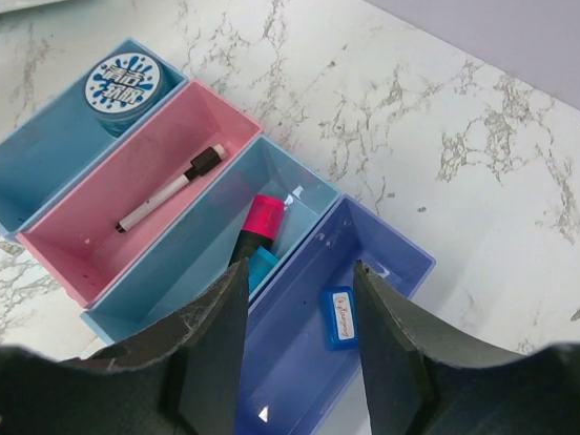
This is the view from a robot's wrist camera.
Operator: Which object lies further away from the lens, the spot at (139, 225) or the spot at (47, 88)?
[A] the spot at (139, 225)
[B] the spot at (47, 88)
Robot: [B] the spot at (47, 88)
Operator: Of the spot at (455, 91) and the spot at (295, 244), which lies nearer to the camera?
[A] the spot at (295, 244)
[B] the spot at (455, 91)
Robot: [A] the spot at (295, 244)
Operator: Is it more than 0.17 m from the camera to the spot at (174, 153)?
[A] Yes
[B] No
Robot: [A] Yes
